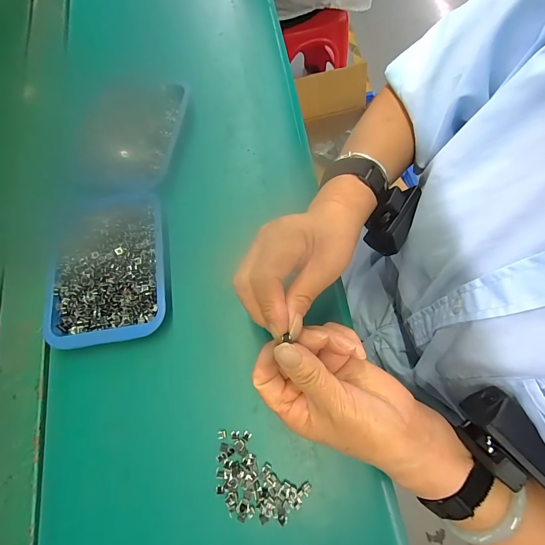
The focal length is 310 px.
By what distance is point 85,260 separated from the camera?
0.299m

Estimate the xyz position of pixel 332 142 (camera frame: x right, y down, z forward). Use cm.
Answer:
(22.5, -48.6, 115.7)

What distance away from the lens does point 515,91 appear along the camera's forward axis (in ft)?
0.631

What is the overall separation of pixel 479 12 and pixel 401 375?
0.341 metres

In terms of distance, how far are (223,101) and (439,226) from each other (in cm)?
30.1

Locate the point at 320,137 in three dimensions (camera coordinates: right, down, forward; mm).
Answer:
(176, -497, 1139)

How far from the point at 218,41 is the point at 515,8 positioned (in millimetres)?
367

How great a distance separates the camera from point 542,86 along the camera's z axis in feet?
0.590

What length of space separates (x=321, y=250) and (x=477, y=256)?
11.5 cm

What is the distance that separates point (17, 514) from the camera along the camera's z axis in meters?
0.267

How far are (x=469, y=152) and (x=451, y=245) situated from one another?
0.071 meters

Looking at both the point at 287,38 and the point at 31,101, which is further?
the point at 287,38

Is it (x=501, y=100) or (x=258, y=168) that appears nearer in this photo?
(x=501, y=100)

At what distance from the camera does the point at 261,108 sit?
392 mm

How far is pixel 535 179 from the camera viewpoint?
18.8 centimetres

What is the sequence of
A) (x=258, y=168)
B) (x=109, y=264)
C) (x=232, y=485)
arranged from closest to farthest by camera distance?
(x=232, y=485) < (x=109, y=264) < (x=258, y=168)

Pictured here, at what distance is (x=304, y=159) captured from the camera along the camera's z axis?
1.192 ft

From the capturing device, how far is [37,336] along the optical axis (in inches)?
12.39

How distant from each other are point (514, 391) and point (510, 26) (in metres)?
0.236

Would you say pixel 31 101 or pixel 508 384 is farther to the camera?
pixel 31 101

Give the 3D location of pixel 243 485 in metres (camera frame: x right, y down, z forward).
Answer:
(-0.025, 0.181, 0.262)

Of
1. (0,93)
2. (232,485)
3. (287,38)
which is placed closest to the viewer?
(232,485)

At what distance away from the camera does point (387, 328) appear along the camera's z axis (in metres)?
0.382
